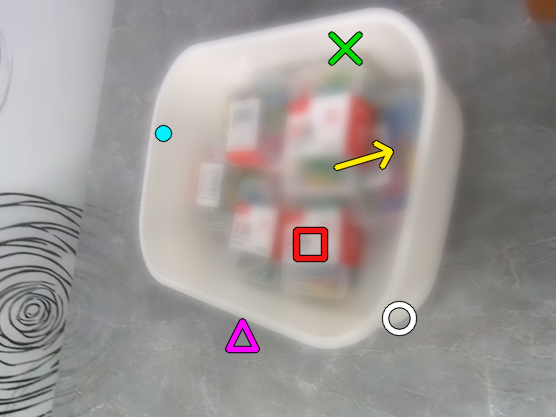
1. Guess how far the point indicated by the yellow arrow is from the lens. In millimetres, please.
~263 mm
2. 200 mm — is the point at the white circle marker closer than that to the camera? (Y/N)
N
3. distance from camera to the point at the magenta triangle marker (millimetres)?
~373 mm
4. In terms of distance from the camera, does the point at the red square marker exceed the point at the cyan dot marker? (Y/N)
N
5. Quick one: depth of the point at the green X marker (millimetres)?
~269 mm
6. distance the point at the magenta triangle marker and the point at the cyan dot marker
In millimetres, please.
~164 mm
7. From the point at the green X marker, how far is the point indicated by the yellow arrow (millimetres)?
~59 mm
